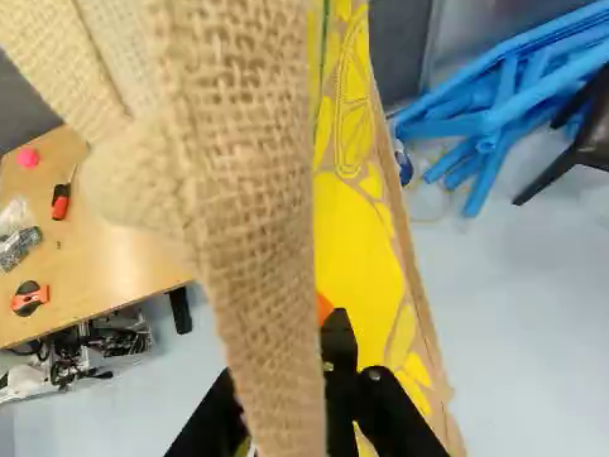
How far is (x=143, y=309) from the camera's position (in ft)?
4.564

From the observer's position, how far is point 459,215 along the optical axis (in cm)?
124.7

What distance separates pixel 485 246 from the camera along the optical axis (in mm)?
1187

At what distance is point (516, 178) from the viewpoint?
1.238 m

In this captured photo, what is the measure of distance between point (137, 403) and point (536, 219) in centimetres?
183.5

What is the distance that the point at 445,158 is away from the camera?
126.1 centimetres

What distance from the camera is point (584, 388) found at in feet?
3.188

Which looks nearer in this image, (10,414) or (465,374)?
(465,374)

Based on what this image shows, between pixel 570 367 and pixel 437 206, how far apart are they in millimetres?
731

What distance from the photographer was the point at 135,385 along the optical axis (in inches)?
51.21

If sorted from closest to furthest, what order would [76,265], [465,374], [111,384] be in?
[76,265] → [465,374] → [111,384]

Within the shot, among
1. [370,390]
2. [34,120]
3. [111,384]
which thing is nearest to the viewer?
[370,390]

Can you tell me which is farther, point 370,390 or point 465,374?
point 465,374

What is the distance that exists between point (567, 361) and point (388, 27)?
1.276 meters

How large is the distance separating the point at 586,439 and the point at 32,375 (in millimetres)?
1847

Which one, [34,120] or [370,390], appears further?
[34,120]

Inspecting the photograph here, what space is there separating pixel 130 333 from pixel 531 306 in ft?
5.148

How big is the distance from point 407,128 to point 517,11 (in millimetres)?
502

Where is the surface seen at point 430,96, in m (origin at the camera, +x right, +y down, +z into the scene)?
(0.498, -0.518, 1.227)

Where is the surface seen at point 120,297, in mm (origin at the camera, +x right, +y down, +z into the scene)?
(-415, 157, 673)

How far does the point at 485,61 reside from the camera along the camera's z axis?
116.1 centimetres

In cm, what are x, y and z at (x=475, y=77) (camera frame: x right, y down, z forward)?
(66.5, -58.2, 120.3)

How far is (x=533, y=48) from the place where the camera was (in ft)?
3.674
